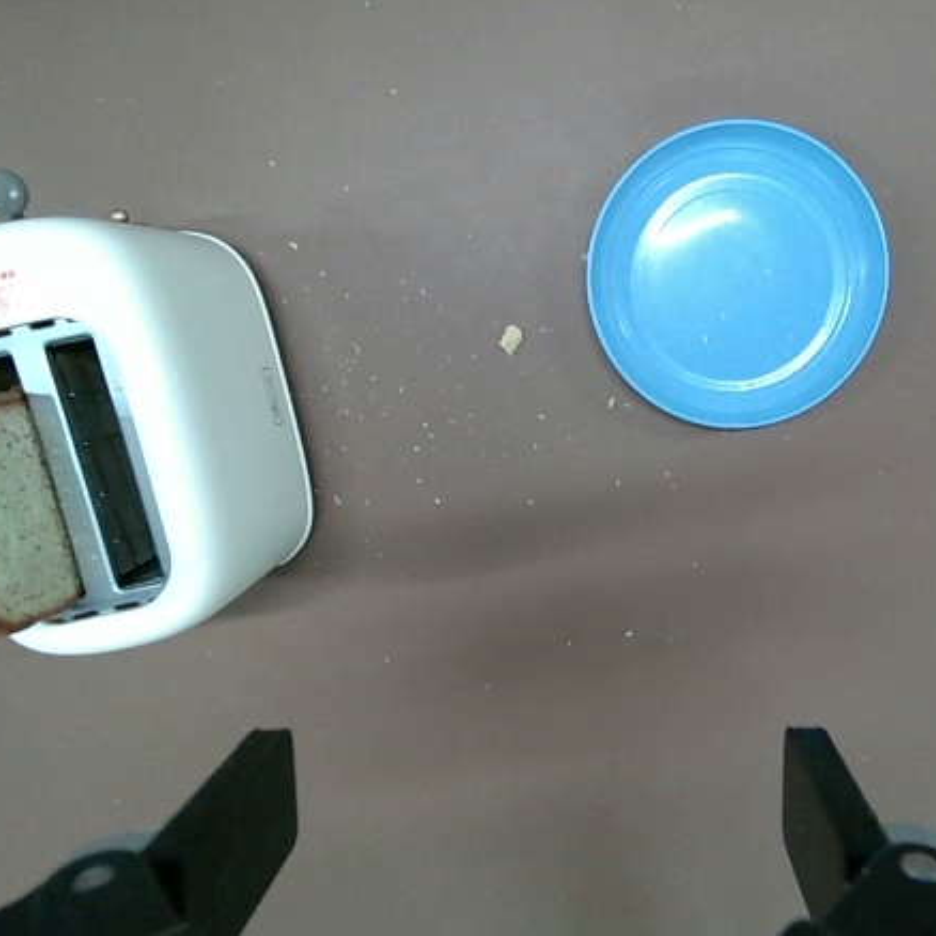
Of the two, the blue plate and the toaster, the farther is the blue plate.
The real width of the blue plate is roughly 198 mm.
